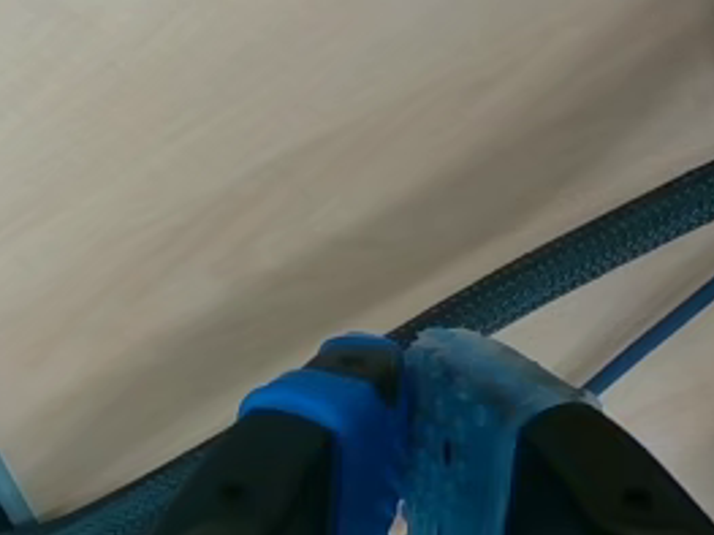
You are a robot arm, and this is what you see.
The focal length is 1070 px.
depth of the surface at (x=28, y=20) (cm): 28
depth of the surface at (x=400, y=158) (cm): 29
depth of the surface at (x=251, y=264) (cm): 29
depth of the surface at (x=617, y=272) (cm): 30
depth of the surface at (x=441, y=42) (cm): 29
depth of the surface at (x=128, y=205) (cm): 29
